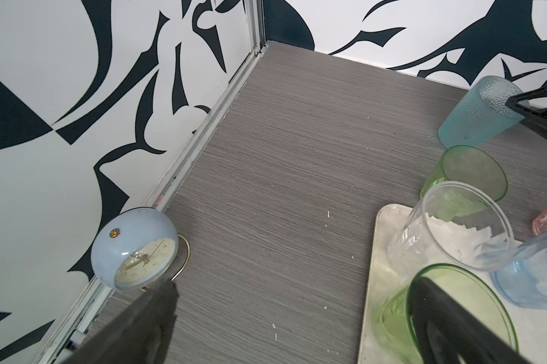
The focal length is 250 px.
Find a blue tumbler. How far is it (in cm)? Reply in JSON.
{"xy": [481, 117], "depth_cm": 38.0}
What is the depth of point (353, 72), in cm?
56.2
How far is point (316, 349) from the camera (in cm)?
29.1
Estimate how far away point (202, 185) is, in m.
0.402
